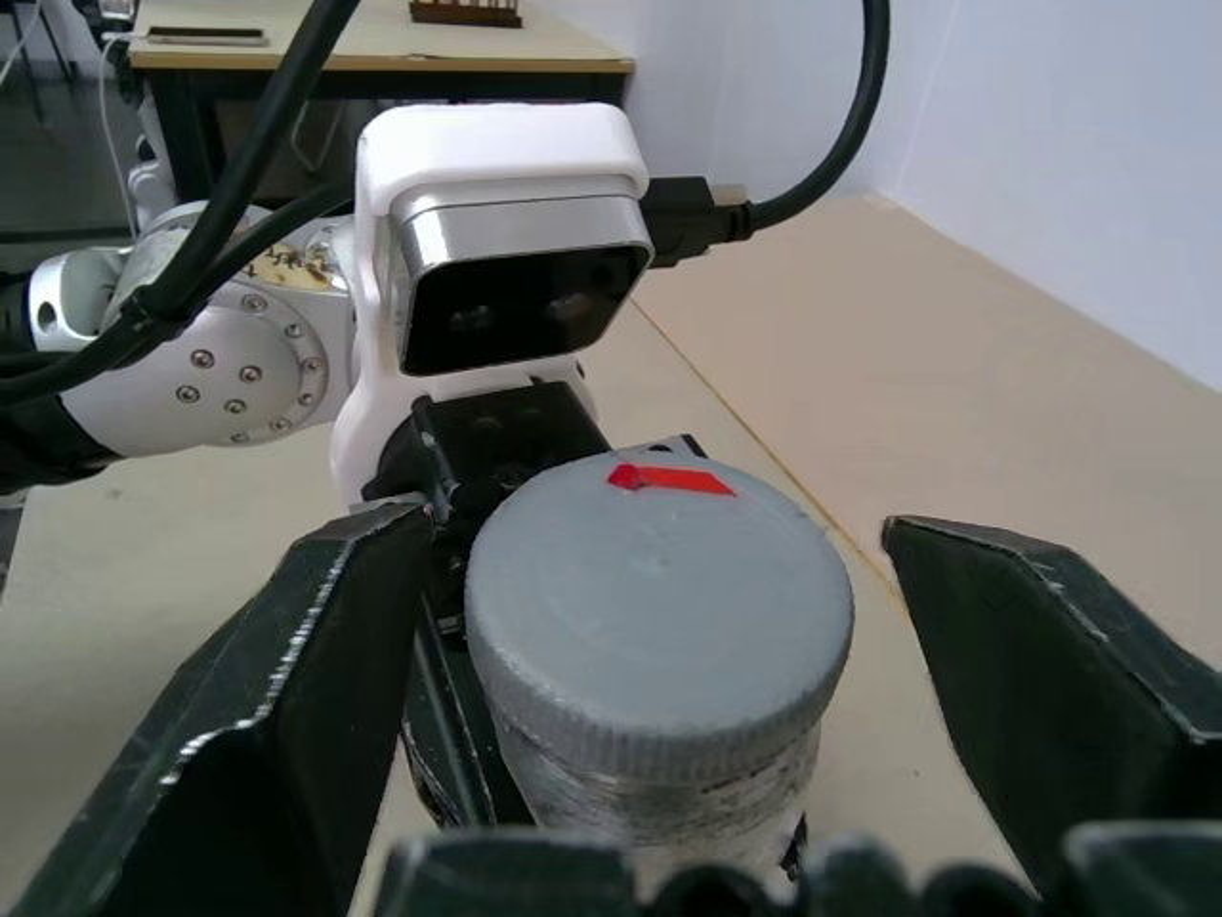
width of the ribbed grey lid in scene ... 4.5 cm
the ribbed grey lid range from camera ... 8.5 cm
